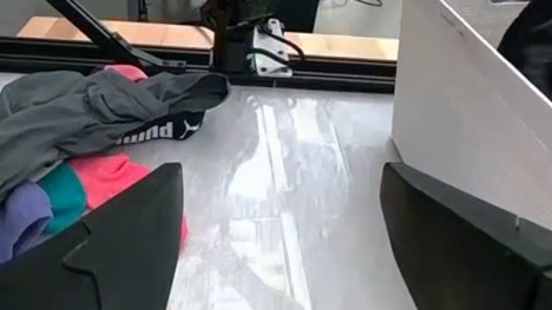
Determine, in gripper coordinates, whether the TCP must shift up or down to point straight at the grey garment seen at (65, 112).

In the gripper frame, the vertical direction toward the grey garment seen at (65, 112) is down.

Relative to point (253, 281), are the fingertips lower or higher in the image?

In the image, the fingertips appear higher than point (253, 281).

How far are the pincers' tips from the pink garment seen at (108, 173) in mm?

The gap between the jaw tips and the pink garment seen at (108, 173) is about 384mm.

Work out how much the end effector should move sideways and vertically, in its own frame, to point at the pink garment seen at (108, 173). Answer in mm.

To line the gripper up with the pink garment seen at (108, 173) in its own frame, it should move 147mm left and 168mm down.

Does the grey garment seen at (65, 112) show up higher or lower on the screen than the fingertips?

The grey garment seen at (65, 112) is higher in the picture.

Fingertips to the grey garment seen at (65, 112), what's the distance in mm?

The gap between the jaw tips and the grey garment seen at (65, 112) is about 406mm.

